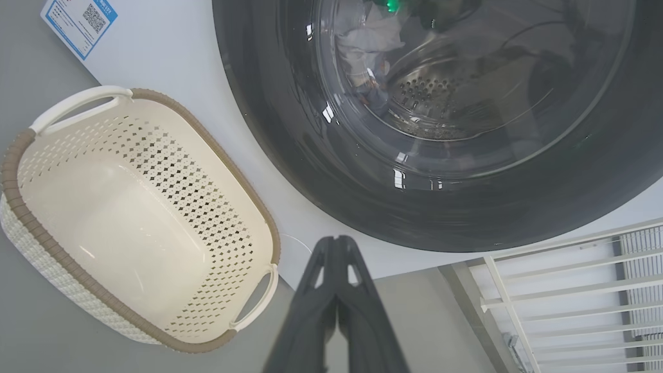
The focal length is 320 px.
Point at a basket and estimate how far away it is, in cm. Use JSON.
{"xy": [135, 217], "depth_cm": 43.7}
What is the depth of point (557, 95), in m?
0.304
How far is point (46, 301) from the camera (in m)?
0.321
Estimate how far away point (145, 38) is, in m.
0.364
